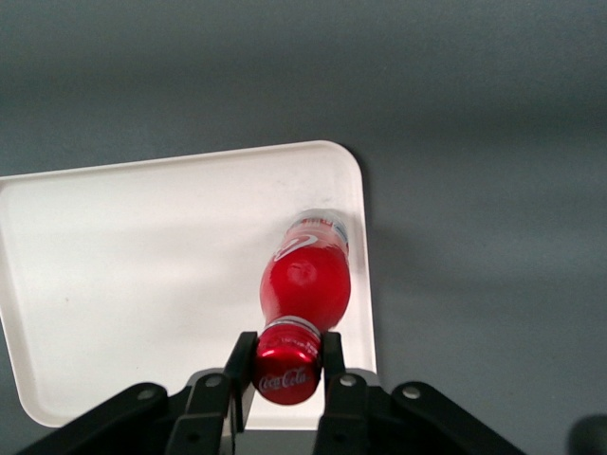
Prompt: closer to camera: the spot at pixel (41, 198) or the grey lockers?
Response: This photo doesn't show any grey lockers.

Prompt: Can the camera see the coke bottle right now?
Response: yep

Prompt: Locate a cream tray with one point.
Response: (142, 257)

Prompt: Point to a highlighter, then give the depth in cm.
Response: I can't see the highlighter here.

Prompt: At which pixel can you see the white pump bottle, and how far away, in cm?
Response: I'd need a view that shows the white pump bottle, and this one doesn't.

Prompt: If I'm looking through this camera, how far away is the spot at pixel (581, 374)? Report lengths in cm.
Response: around 31.5 centimetres

